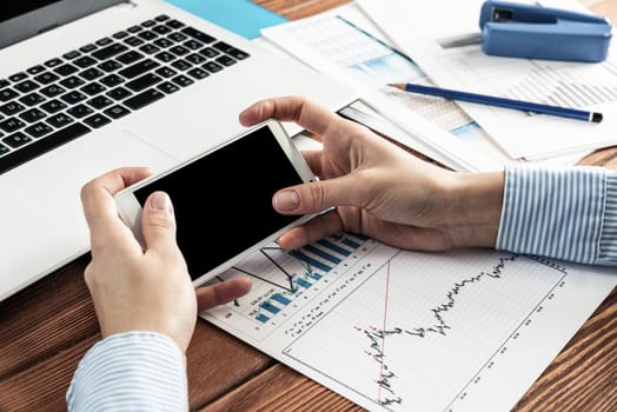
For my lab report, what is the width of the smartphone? It measures about 7.6 cm.
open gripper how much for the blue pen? roughly 0.6 cm
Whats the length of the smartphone It comes to about 12.5 cm.
